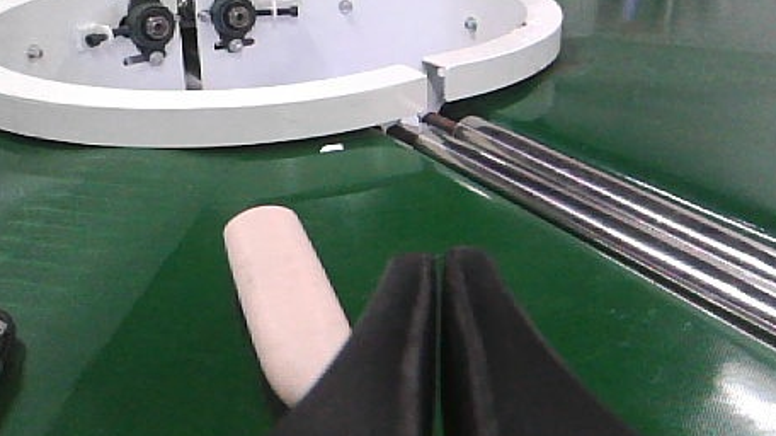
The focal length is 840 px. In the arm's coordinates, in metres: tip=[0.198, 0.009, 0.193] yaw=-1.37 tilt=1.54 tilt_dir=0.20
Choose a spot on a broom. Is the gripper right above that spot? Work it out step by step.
Broom: at (285, 298)
Where the gripper would land: (430, 311)
Gap right in the image: about -0.055 m
Gap up in the image: about 0.200 m
Image right, in the arm's axes = (cos(yaw), sin(yaw)) = (cos(-1.37), sin(-1.37)) = (0.199, -0.980)
Image up, in the arm's axes = (-sin(yaw), cos(yaw)) = (0.980, 0.199)
Move = gap right * image right + gap up * image up = -0.055 * (0.199, -0.980) + 0.200 * (0.980, 0.199) = (0.185, 0.094) m
Goal = tip + move = (0.198, 0.009) + (0.185, 0.094) = (0.383, 0.103) m
Distance to move = sqrt(0.185^2 + 0.094^2) = 0.208 m
Lined up (within 0.02 m)? 0.208 >= 0.02, so no
